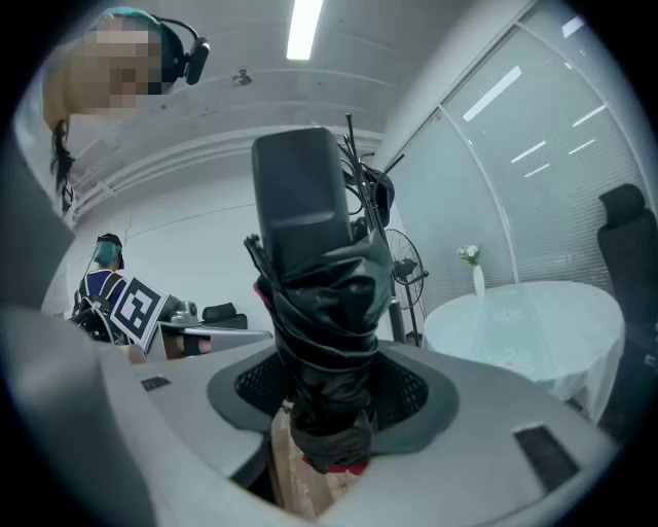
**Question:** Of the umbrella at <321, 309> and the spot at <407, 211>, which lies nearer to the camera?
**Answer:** The umbrella at <321, 309> is closest.

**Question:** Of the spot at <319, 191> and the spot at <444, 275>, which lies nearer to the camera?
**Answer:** The spot at <319, 191> is closest.

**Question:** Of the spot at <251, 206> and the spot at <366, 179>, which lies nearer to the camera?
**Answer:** The spot at <366, 179> is closest.

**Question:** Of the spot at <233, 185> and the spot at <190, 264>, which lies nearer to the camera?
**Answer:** The spot at <190, 264> is closest.

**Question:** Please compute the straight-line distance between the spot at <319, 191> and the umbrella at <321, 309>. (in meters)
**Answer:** Best guess: 0.05m.

